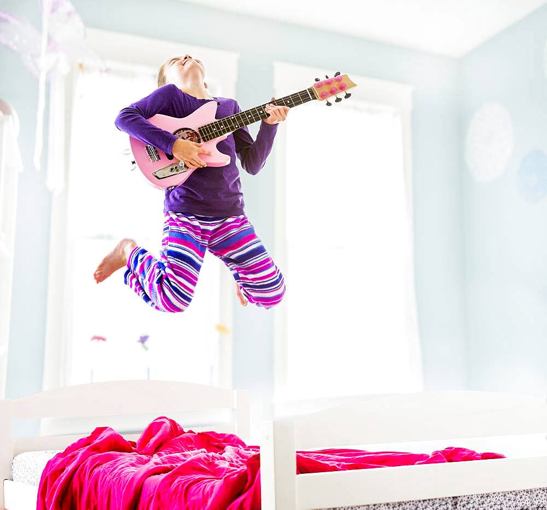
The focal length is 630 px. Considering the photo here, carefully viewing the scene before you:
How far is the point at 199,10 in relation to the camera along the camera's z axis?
342 cm

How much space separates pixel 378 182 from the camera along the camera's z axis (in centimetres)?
373

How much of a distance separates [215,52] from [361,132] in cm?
96

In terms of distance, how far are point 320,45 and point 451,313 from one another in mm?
1783

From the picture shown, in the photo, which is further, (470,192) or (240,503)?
(470,192)

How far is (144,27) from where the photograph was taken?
3.29 metres

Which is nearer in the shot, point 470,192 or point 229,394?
point 229,394

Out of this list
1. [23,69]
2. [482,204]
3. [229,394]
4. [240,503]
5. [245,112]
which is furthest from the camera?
[482,204]

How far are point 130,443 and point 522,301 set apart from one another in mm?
2374

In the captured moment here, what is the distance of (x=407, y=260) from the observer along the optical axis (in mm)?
3715

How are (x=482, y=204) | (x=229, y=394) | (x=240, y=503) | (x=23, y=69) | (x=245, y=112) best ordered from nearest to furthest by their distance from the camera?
1. (x=240, y=503)
2. (x=245, y=112)
3. (x=229, y=394)
4. (x=23, y=69)
5. (x=482, y=204)

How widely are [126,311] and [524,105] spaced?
2456 mm

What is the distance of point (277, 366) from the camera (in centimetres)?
331

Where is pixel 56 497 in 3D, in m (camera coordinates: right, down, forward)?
(-0.55, 0.61, 1.58)

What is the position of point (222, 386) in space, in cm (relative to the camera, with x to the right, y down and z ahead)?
(-26, 66, 317)

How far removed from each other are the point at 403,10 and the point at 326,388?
213 centimetres

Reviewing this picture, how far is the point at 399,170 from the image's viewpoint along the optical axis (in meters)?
3.77

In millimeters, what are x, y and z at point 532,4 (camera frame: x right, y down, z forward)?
(1427, -1377, 3461)

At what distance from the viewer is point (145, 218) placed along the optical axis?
10.4 feet

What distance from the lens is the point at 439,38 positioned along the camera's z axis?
12.5 feet

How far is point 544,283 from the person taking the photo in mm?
3359

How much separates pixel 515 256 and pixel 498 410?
2.44 meters

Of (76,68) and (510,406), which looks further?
(76,68)
